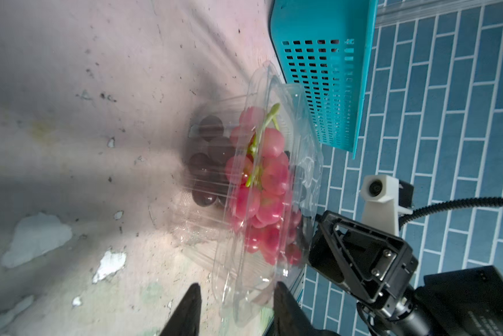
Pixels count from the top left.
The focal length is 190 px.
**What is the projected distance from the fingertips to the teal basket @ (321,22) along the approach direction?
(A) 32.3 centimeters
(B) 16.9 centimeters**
B

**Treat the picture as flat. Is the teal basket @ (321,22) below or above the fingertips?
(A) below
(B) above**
B

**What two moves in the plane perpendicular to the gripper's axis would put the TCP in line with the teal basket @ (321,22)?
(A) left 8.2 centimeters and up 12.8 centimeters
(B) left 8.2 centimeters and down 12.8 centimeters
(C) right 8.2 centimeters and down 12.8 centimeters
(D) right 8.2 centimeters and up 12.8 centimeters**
D

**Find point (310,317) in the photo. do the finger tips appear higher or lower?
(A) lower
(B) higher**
B

